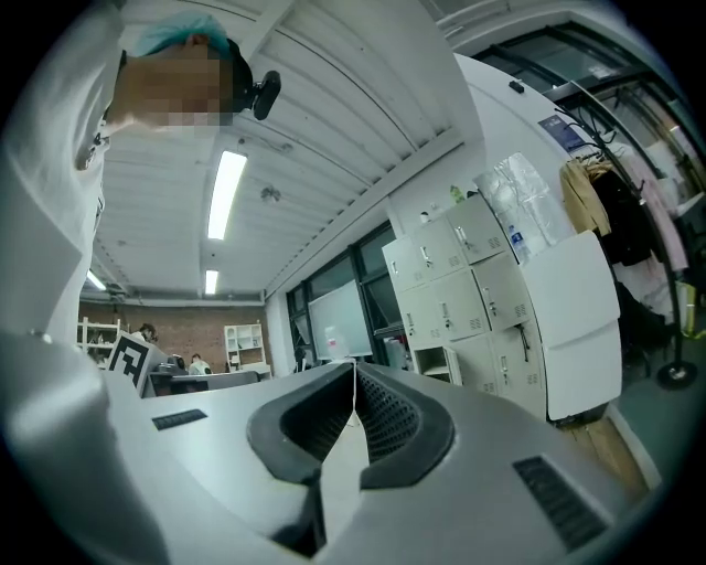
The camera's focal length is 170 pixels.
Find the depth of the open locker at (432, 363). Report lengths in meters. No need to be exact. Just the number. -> 1.35
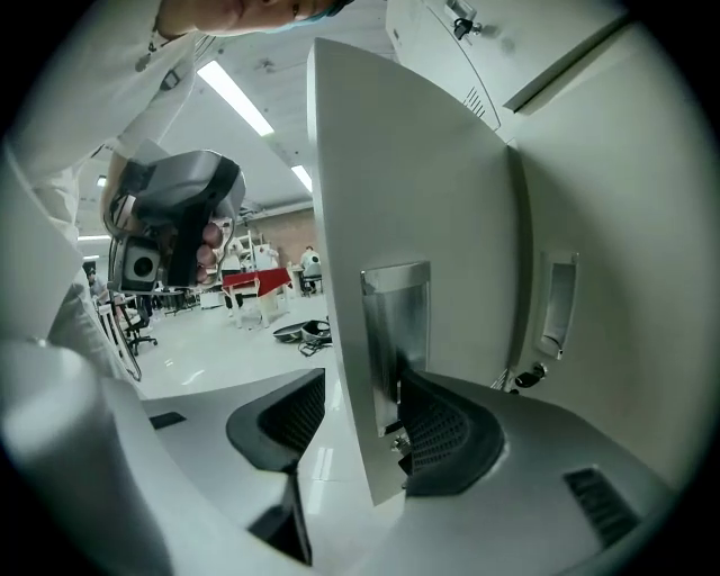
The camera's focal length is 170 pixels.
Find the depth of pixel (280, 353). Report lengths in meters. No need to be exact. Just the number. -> 1.49
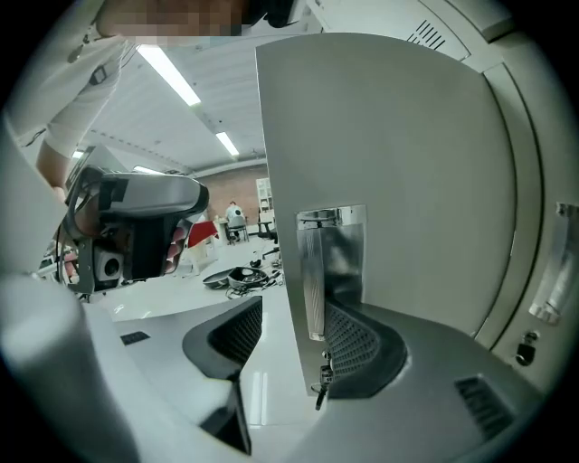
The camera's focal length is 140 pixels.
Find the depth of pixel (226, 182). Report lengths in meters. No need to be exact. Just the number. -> 4.43
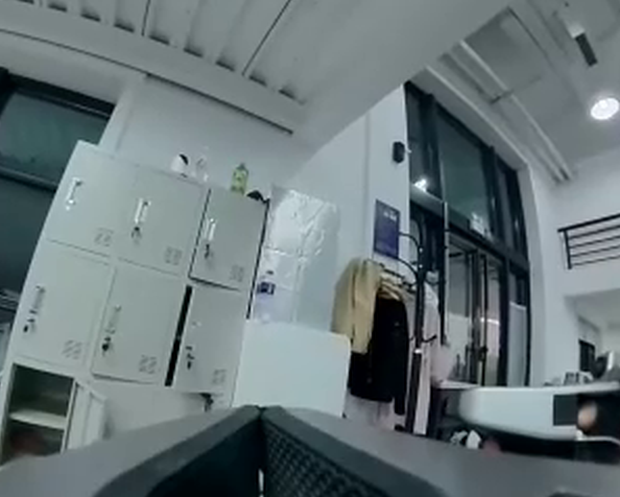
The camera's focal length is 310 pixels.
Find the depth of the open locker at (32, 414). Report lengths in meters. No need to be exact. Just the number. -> 0.82
